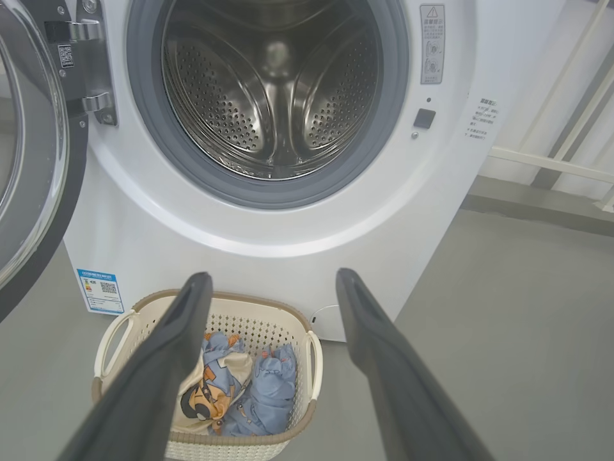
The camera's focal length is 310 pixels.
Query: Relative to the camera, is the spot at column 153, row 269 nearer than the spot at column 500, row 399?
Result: yes
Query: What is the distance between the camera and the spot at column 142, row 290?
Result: about 53.6 centimeters
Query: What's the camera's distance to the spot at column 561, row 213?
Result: about 134.5 centimeters
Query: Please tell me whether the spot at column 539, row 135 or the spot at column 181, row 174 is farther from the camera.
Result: the spot at column 539, row 135
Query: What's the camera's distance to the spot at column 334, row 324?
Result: about 61.5 centimeters
